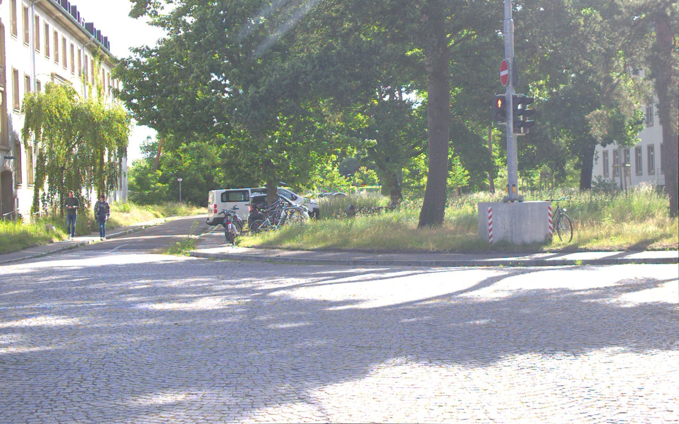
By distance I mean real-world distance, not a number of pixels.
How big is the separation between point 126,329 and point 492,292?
578 cm

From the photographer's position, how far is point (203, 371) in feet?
33.6

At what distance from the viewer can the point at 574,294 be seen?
54.5 ft

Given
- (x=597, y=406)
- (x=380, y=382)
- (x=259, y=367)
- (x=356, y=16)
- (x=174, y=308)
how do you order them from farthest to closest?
(x=356, y=16), (x=174, y=308), (x=259, y=367), (x=380, y=382), (x=597, y=406)

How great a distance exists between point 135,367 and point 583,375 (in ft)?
12.5

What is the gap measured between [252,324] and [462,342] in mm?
2974

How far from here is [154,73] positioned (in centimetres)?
4647

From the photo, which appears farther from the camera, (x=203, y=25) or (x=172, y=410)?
(x=203, y=25)

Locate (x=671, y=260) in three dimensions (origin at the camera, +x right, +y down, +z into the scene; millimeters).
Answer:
(6501, 1027, 23589)

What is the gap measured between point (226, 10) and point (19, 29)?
15693 mm

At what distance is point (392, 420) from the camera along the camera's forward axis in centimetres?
798

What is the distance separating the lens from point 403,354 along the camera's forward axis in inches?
442

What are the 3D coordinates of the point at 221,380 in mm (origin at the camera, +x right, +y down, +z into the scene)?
(-932, 1376, 9738)

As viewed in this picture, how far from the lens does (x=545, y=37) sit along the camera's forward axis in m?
29.3

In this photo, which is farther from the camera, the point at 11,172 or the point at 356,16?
the point at 11,172

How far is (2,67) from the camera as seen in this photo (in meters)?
51.9

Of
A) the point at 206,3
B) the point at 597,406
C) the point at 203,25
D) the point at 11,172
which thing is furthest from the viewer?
the point at 11,172

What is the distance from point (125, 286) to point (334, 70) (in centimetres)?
1252

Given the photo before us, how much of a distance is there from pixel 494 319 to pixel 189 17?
3316 centimetres

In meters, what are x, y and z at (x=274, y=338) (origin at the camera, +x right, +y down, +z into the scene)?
(-0.65, 1.34, 12.49)

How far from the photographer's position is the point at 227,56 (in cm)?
4861

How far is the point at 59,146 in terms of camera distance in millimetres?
58953

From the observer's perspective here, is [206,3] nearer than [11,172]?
Yes
